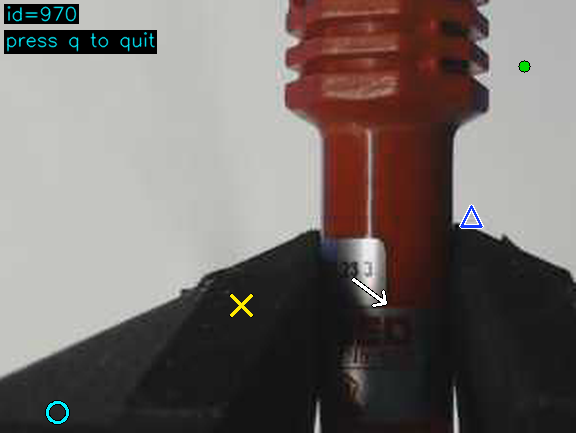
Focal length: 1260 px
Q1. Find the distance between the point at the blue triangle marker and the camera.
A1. 360 millimetres

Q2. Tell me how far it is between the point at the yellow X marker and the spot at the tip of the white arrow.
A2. 35 millimetres

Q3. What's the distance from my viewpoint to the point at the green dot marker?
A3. 349 millimetres

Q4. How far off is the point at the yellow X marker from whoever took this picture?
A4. 118 millimetres

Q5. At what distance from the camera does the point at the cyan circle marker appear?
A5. 88 millimetres

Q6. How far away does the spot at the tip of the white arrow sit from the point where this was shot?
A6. 150 millimetres

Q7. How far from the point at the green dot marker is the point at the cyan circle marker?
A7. 279 millimetres

